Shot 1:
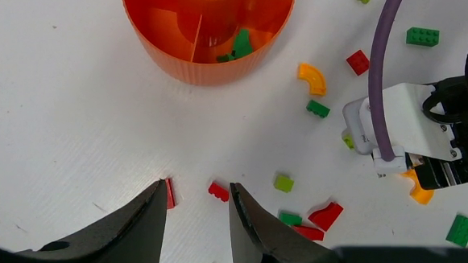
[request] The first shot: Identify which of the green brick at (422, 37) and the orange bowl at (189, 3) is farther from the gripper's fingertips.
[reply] green brick
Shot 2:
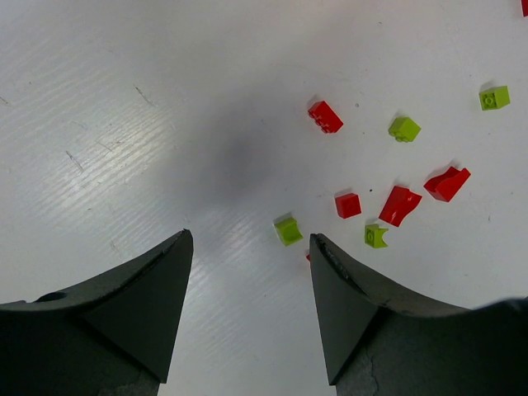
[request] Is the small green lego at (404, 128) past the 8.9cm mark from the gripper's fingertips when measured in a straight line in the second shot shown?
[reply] yep
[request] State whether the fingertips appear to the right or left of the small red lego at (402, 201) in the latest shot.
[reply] left
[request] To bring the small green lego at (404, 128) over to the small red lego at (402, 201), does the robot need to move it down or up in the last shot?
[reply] down
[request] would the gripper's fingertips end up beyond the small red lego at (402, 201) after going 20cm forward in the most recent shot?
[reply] yep
